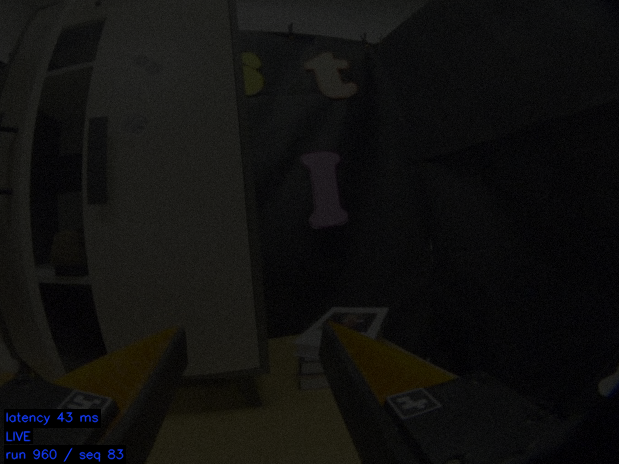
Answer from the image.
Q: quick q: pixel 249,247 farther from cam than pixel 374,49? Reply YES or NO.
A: NO
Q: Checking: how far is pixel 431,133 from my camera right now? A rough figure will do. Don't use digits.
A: ninety-nine centimetres
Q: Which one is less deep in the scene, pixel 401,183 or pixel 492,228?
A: pixel 492,228
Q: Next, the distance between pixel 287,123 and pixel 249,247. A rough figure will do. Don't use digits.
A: seventy-one centimetres
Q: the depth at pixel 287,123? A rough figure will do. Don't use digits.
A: ninety-seven centimetres
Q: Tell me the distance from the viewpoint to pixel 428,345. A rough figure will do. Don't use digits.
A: one hundred eleven centimetres
